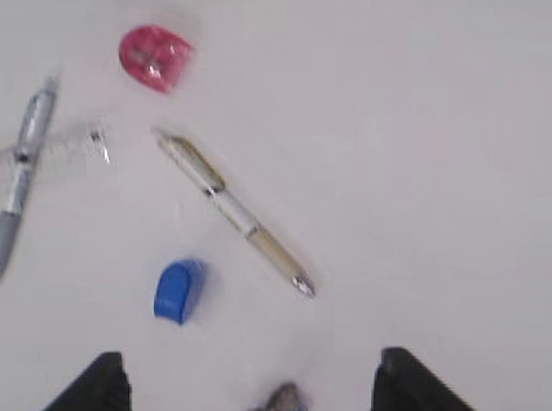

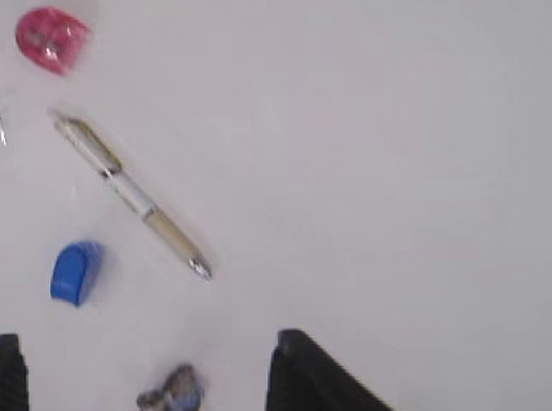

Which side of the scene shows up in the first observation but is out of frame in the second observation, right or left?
Left
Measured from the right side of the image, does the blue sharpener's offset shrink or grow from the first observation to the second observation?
Grow
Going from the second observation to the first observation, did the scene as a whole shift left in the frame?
No
